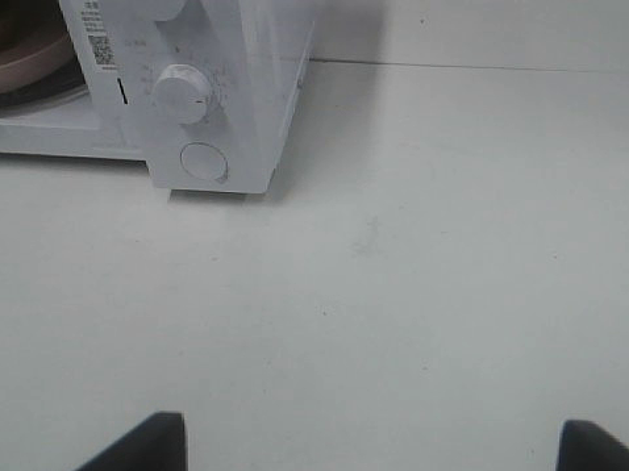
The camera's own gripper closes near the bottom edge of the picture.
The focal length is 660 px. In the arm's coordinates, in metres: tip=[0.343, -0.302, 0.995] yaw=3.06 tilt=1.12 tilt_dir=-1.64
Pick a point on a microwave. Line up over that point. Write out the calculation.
Microwave: pixel (240, 79)
Spot straight below the gripper: below the image
Gap right in the image ≈ -0.090 m
Gap up in the image ≈ 0.355 m
Image right, in the arm's axes = (cos(yaw), sin(yaw)) = (cos(3.06), sin(3.06)) = (-0.997, 0.082)
Image up, in the arm's axes = (-sin(yaw), cos(yaw)) = (-0.082, -0.997)
Move = gap right × image right + gap up × image up = -0.090 × (-0.997, 0.082) + 0.355 × (-0.082, -0.997) = (0.061, -0.361) m
New position = tip + move = (0.343, -0.302) + (0.061, -0.361) = (0.404, -0.663) m
Distance to move = √(0.061² + (-0.361)²) = 0.366 m
Lined up before the move (within 0.02 m)? 0.366 ≥ 0.02, so no
